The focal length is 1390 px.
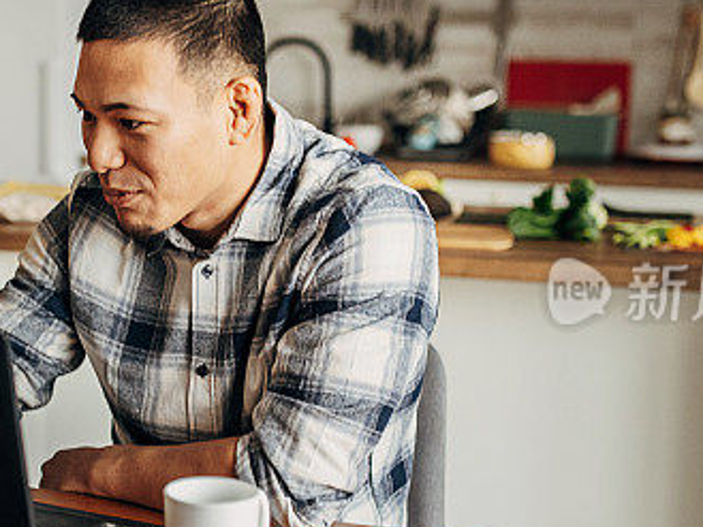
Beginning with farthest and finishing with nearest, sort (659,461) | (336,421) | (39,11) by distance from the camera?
(39,11), (659,461), (336,421)

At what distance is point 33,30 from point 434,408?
3064 mm

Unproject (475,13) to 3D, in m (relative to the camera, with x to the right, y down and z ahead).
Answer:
(0.43, -0.88, 5.02)

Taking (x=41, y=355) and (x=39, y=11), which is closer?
(x=41, y=355)

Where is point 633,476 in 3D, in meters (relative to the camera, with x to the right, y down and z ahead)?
(0.49, 0.38, 2.53)

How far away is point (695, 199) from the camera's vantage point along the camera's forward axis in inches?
169

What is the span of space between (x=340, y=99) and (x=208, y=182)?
3.76 metres

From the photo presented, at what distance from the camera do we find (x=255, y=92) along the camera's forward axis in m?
1.45

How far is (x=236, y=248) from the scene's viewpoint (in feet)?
4.94

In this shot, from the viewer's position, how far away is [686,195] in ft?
14.1

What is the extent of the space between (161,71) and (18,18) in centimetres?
317

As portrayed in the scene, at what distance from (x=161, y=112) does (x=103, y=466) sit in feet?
1.18

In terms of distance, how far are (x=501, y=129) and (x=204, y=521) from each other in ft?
12.5

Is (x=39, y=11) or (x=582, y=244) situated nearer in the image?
(x=582, y=244)

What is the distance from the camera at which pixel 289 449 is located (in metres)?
1.33

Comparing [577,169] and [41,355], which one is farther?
[577,169]

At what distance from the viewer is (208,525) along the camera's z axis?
101 cm

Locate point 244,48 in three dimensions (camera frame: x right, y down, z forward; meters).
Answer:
(-0.11, -0.22, 1.44)

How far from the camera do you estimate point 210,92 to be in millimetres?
1403

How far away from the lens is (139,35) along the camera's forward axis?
134cm

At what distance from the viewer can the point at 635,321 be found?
97.8 inches

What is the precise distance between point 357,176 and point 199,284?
209 millimetres

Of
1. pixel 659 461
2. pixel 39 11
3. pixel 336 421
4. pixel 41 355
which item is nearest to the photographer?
pixel 336 421
